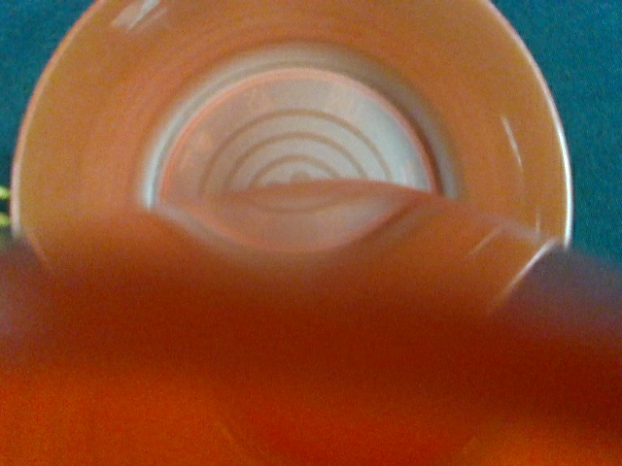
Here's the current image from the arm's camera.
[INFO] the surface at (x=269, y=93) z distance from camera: 17 centimeters
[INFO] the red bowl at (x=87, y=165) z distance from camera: 15 centimeters
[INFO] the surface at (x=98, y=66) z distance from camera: 14 centimeters
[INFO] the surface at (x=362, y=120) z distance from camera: 17 centimeters
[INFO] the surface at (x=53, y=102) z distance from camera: 14 centimeters
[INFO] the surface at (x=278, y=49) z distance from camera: 17 centimeters
